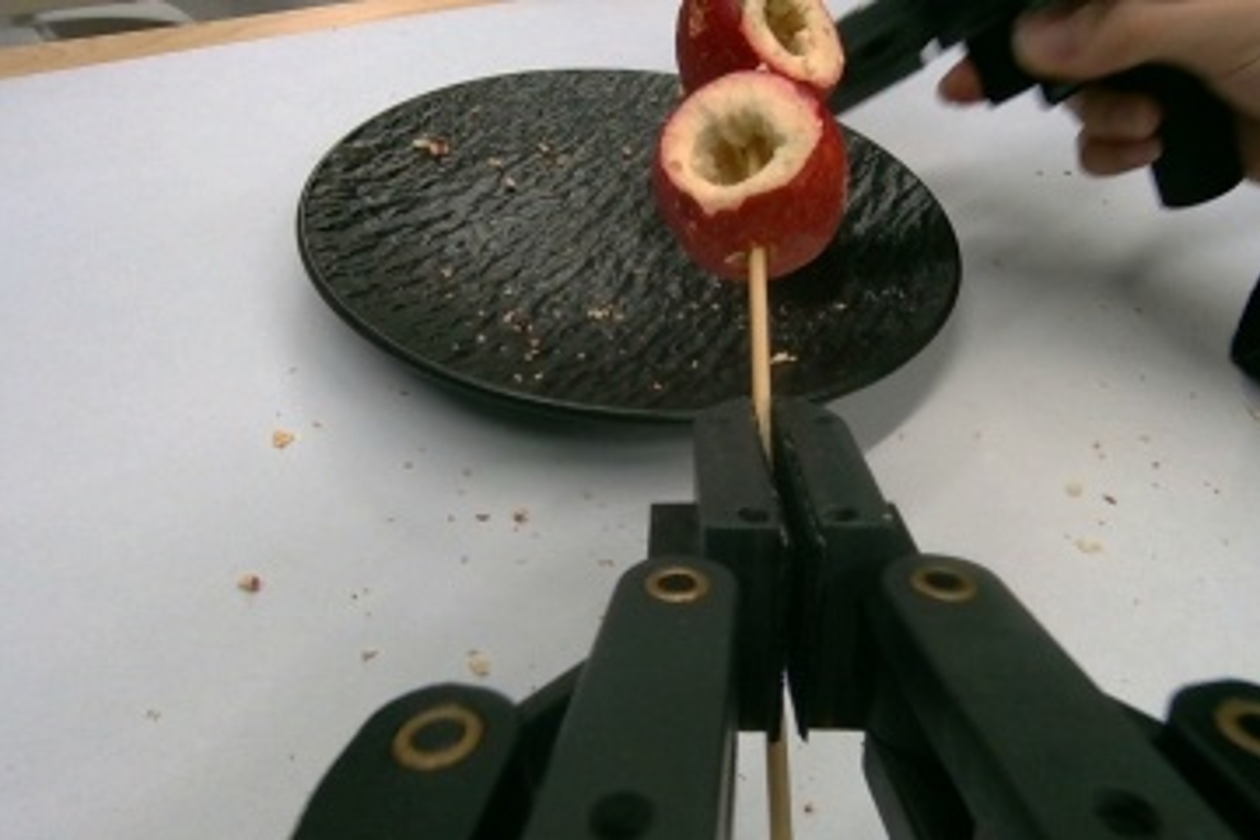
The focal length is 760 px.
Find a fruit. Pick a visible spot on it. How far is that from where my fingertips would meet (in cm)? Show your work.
Where the fingertips would meet: pixel (747, 470), depth ≈ 11.4 cm
Fruit: pixel (750, 148), depth ≈ 10.9 cm
Ahead = object depth − fingertip depth = 10.9 − 11.4 = -0.5 cm
Right of the fingertips ≈ 0.0 cm
Down from the fingertips ≈ -4.6 cm
Distance = √(ahead² + right² + down²) = √((-0.5)² + 0.0² + (-4.6)²) = 4.6 cm
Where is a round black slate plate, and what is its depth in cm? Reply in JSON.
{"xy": [495, 257], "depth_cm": 23.8}
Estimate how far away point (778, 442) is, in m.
0.099
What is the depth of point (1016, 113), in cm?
39.5
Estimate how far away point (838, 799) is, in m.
0.142
